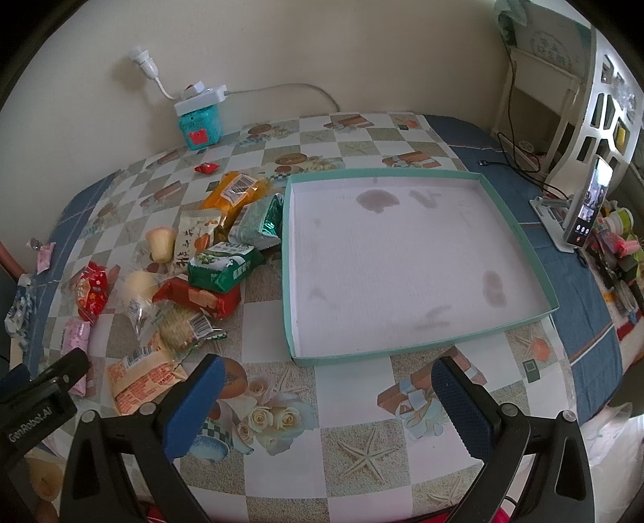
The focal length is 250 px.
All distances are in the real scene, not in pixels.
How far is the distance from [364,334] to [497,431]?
164 millimetres

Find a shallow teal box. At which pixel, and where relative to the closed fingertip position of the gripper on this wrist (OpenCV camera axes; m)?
(519, 241), offset (0.250, -0.090, 0.117)

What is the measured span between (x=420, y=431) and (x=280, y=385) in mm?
125

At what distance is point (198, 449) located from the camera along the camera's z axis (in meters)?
0.161

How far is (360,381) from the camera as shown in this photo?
0.195 meters

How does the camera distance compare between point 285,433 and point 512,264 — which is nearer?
point 285,433

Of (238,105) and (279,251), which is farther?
(238,105)

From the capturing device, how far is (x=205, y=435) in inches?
6.69

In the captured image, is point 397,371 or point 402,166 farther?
point 402,166

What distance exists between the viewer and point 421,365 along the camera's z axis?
0.651 ft

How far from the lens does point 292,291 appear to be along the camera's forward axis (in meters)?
0.235

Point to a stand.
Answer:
[556, 227]

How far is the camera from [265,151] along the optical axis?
39.2 cm

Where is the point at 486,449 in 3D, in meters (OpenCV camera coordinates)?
(0.051, 0.053, 0.053)

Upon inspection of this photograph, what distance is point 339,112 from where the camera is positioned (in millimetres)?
468

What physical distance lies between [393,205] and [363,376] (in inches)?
8.35

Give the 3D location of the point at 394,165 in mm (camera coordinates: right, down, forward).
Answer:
(108, -188, 351)

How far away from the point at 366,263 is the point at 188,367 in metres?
0.210

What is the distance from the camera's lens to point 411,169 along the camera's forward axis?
0.301m
